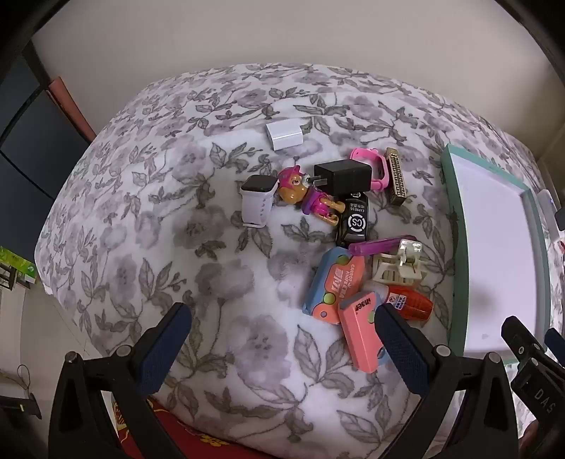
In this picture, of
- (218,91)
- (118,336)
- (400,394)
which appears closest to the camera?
(400,394)

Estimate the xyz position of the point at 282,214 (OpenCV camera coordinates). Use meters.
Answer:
(0.001, -0.033, 0.255)

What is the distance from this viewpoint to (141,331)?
0.213 metres

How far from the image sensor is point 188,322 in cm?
9.8

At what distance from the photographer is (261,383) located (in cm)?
18.5

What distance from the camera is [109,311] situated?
0.225 meters

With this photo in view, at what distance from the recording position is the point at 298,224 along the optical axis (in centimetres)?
24.8

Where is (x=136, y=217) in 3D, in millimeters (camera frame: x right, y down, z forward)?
(-223, -39, 280)

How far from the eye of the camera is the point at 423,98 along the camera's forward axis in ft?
1.112

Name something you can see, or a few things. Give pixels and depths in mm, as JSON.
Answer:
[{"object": "pink box cutter", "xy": [360, 332], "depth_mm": 168}, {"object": "red glue bottle", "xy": [410, 302], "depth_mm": 182}, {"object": "orange-blue carrot knife", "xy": [334, 286], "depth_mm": 197}, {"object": "white adapter", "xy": [284, 132], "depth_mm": 287}, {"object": "black charger", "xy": [344, 175], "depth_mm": 214}, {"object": "white watch", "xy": [256, 200], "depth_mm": 229}]

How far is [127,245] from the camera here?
0.262 metres

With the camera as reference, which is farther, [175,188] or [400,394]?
[175,188]

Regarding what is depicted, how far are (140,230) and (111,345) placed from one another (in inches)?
6.89

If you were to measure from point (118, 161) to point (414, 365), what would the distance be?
1.796 feet

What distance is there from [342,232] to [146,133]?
18.22 inches

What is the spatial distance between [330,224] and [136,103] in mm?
704

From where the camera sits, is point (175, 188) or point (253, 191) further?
point (175, 188)

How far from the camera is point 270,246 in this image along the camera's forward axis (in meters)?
0.241
